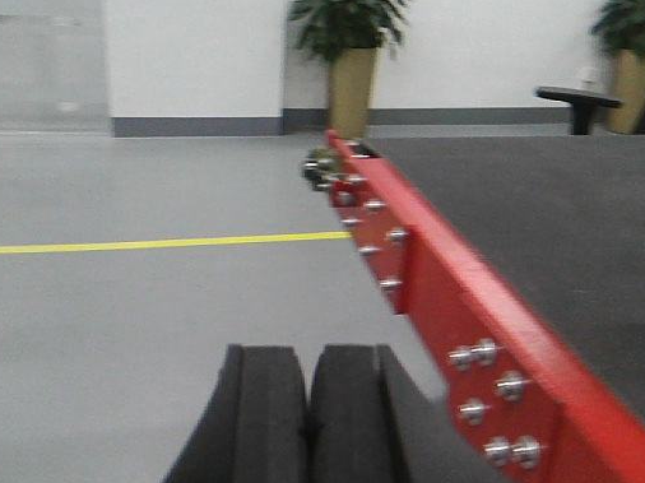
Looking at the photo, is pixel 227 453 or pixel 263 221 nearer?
pixel 227 453

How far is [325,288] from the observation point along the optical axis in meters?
2.030

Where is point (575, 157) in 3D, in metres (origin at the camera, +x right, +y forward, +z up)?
(0.353, 0.894, 0.118)

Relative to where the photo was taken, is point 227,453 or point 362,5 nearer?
point 227,453

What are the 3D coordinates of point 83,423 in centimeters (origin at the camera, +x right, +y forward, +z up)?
(-53.1, 141.9, -40.5)

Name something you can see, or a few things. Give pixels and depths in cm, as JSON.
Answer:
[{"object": "red conveyor side rail", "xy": [474, 319], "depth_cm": 49.8}, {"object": "dark conveyor belt", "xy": [564, 217], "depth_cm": 68.6}]

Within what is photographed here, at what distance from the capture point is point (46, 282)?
1.971 metres

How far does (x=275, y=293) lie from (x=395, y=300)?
1.335 m

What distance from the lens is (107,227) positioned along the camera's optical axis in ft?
7.761

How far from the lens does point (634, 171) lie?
33.27 inches

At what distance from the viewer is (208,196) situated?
2.700 m

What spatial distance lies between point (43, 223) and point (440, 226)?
2075 millimetres

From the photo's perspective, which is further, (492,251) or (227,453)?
(492,251)

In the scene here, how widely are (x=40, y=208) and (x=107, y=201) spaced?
0.254 metres

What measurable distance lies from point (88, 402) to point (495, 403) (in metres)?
1.251

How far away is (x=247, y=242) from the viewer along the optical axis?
7.563ft

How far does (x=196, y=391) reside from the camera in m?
1.537

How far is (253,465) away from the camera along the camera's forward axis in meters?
0.089
